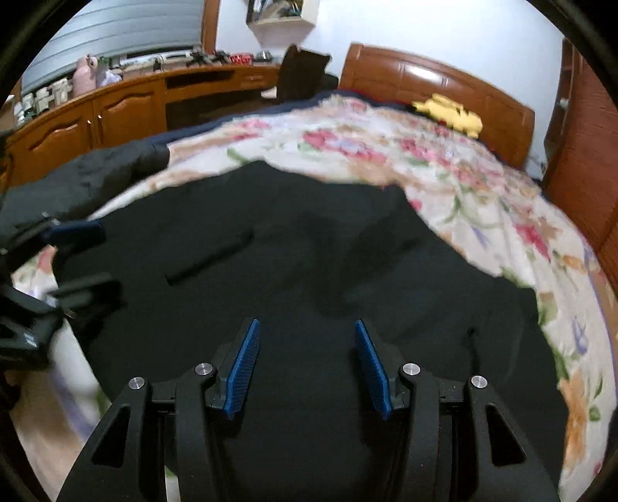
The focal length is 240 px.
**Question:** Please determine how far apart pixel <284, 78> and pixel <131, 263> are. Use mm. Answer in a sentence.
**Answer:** My estimate is 1178 mm.

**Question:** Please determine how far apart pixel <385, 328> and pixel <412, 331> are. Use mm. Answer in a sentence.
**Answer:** My estimate is 16 mm.

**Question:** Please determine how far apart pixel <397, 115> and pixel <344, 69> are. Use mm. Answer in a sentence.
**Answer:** My estimate is 608 mm.

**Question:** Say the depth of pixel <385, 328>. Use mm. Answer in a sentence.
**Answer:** I'd say 122 mm.

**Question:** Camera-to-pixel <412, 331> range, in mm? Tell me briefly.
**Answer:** Maybe 121 mm.

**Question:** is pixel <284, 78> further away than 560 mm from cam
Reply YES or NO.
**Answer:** YES

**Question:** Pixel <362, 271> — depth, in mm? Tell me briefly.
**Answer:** 145 mm from the camera.

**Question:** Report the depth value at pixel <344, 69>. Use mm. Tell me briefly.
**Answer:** Depth: 1296 mm.

